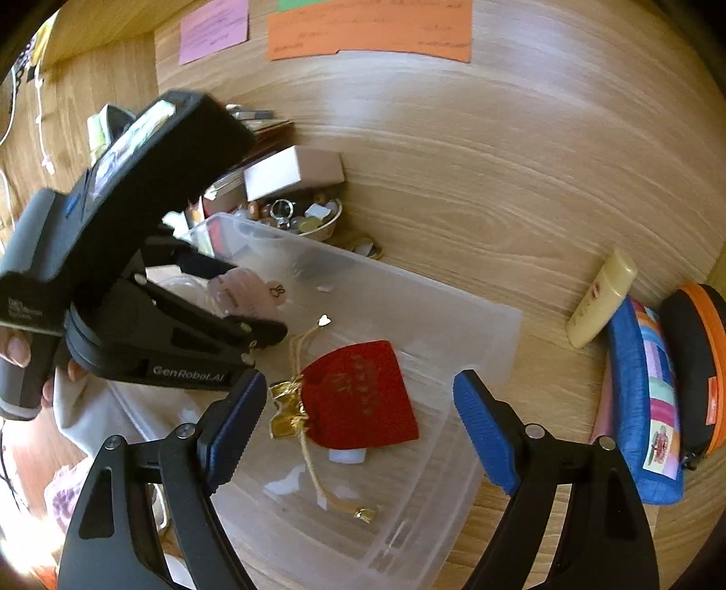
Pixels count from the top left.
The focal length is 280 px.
| the red drawstring pouch at (363, 395) camera depth | 16 cm |
| closer to viewer pixel (301, 393) vs pixel (579, 300) | pixel (301, 393) |
| pixel (172, 247) → the red drawstring pouch at (363, 395) length | 16 cm |
| farthest of pixel (346, 238) and pixel (172, 247) | pixel (346, 238) |
| range to pixel (267, 508) | 13 cm |
| nearer the camera, pixel (422, 191) or pixel (362, 253) | pixel (422, 191) |
| pixel (301, 393) ↔ pixel (362, 253) distance | 17 cm |
